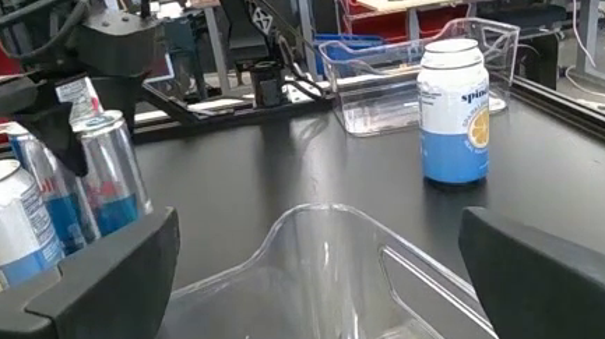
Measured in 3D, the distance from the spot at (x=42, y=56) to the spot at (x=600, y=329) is 36.8 cm.
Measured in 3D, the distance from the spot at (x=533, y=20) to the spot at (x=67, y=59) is 258.0 cm.
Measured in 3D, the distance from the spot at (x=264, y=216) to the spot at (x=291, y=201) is 3.7 cm.
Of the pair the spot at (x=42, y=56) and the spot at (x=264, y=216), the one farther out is the spot at (x=264, y=216).
